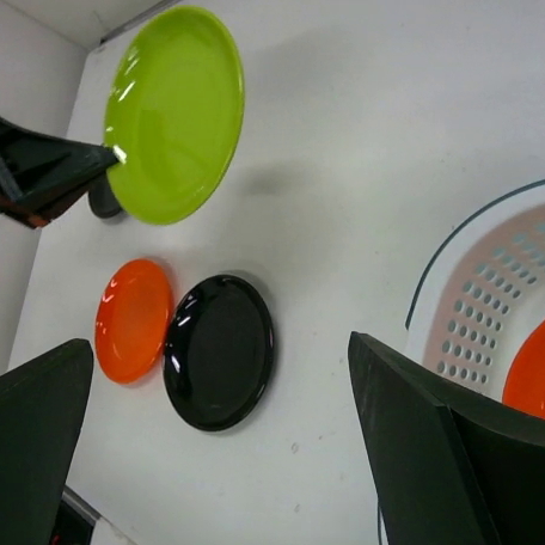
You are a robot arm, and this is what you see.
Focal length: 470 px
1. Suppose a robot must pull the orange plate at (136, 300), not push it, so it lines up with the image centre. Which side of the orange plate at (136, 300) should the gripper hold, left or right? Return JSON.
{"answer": "right"}
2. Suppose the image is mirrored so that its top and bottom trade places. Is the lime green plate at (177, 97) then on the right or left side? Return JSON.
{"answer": "left"}
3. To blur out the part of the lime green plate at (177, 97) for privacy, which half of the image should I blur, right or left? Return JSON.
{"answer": "left"}
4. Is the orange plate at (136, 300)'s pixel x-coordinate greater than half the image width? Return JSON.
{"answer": "no"}
